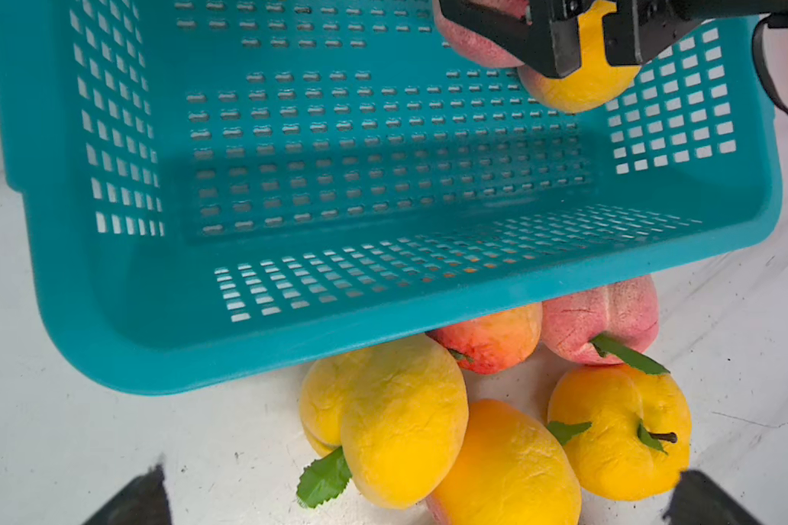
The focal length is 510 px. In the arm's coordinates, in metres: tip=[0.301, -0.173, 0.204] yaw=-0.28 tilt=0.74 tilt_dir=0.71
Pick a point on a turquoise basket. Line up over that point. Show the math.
Turquoise basket: pixel (294, 190)
Going straight down, the gripper lands at: (239, 353)
Error right in the image ≈ 0.025 m
Error up in the image ≈ 0.079 m
Image right, in the arm's axes = (cos(yaw), sin(yaw)) = (cos(-0.28), sin(-0.28)) = (0.961, -0.276)
Image up, in the arm's axes = (-sin(yaw), cos(yaw)) = (0.276, 0.961)
Move = error right * image right + error up * image up = 0.025 * (0.961, -0.276) + 0.079 * (0.276, 0.961) = (0.046, 0.069) m
Goal = tip + move = (0.301, -0.173) + (0.046, 0.069) = (0.347, -0.104) m
Length of the move = sqrt(0.046^2 + 0.069^2) = 0.083 m
Lined up to begin with (within 0.02 m)? 0.083 >= 0.02, so no
